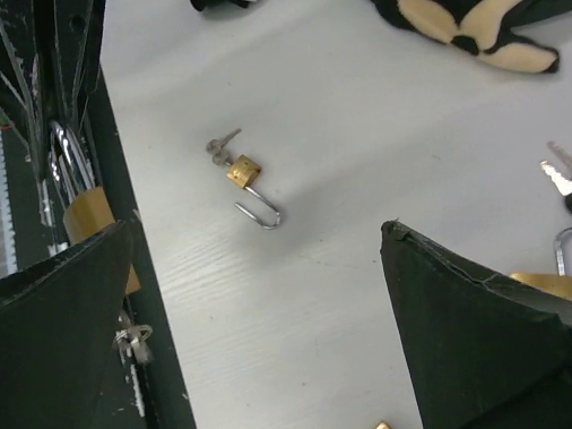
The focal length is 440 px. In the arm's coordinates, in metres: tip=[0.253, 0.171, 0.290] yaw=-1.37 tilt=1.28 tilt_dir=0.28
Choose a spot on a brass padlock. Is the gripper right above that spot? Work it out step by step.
Brass padlock: at (561, 285)
Going straight down, the gripper lands at: (332, 310)
Offset right in the picture ≈ 0.185 m
Offset up in the picture ≈ 0.012 m
Picture right, in the arm's axes = (cos(yaw), sin(yaw)) = (cos(-1.37), sin(-1.37)) = (0.199, -0.980)
Picture up, in the arm's axes = (-sin(yaw), cos(yaw)) = (0.980, 0.199)
Move = offset right · picture right + offset up · picture up = 0.185 · (0.199, -0.980) + 0.012 · (0.980, 0.199) = (0.049, -0.179) m
New position = tip + move = (0.253, 0.171) + (0.049, -0.179) = (0.302, -0.008) m
Length of the move = √(0.049² + (-0.179)²) = 0.186 m
Lined up (within 0.02 m)? 0.186 ≥ 0.02, so no
